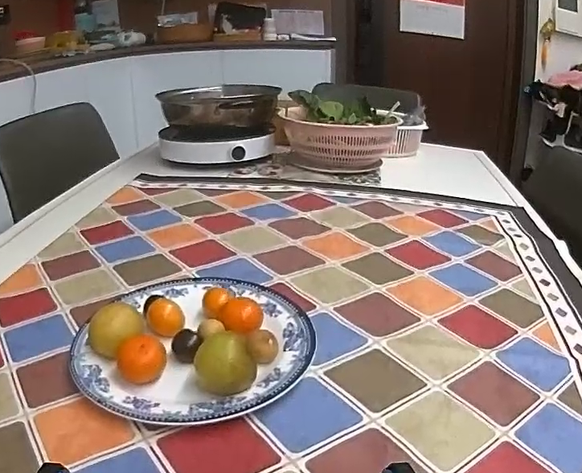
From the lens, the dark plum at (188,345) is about 40.2 cm away.
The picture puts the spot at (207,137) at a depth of 97.8 cm.
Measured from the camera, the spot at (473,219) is 77.7 cm away.
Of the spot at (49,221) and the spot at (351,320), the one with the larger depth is the spot at (49,221).
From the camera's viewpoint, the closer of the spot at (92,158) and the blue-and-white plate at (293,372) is the blue-and-white plate at (293,372).
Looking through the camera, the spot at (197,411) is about 34.1 cm away.
